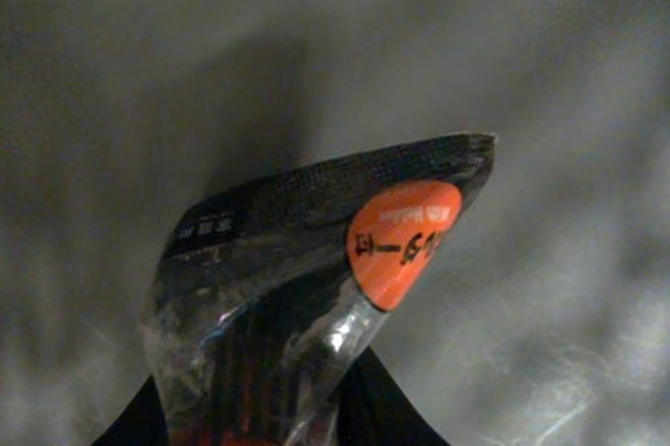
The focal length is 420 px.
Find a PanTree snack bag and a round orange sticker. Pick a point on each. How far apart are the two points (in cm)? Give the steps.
PanTree snack bag: at (300, 252), depth ~ 6.7 cm
Round orange sticker: at (405, 219), depth ~ 6.3 cm
Difference across the image ~ 1.7 cm
Depth difference = 6.7 - 6.3 = 0.4 cm
Distance = sqrt(difference across the image**2 + depth difference**2) = sqrt(1.7**2 + 0.4**2) = 1.7 cm
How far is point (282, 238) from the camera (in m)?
0.069
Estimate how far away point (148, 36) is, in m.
0.087
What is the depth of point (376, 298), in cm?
6.5
